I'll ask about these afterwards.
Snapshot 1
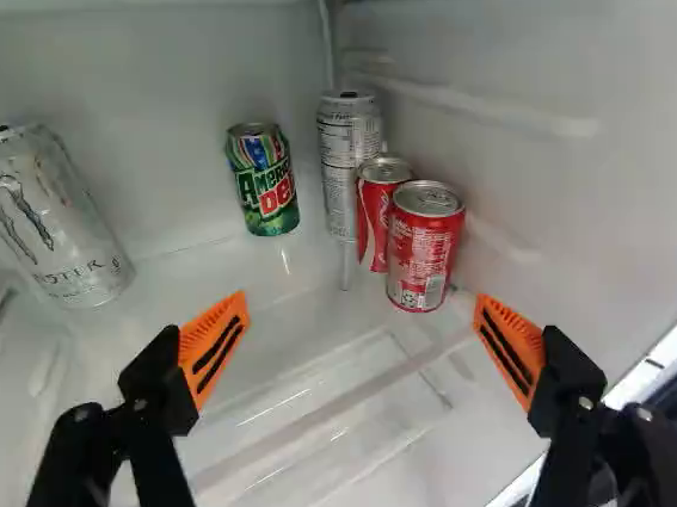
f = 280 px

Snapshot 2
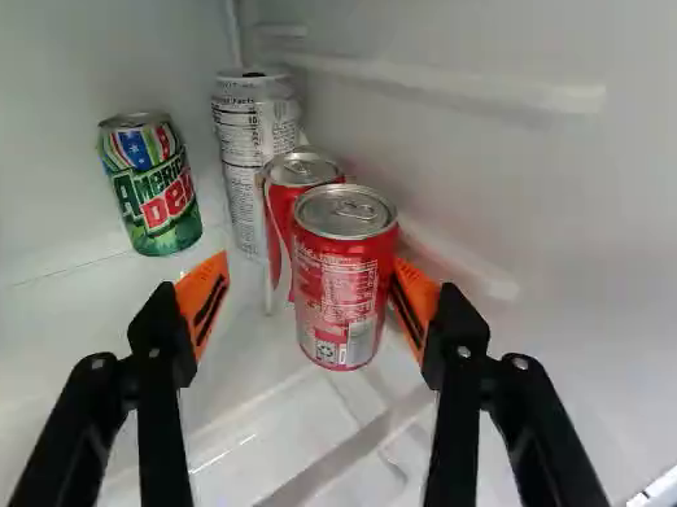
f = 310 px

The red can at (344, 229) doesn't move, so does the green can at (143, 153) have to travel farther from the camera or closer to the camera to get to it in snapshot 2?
closer
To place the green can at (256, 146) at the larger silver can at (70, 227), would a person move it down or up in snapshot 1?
down
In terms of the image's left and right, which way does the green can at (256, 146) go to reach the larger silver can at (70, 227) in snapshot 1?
left
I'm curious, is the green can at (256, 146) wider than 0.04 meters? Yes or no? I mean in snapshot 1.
yes
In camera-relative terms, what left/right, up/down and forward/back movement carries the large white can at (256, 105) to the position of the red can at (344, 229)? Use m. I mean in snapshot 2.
right 0.053, down 0.080, back 0.063
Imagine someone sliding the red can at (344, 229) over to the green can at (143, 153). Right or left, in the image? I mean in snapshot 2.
left
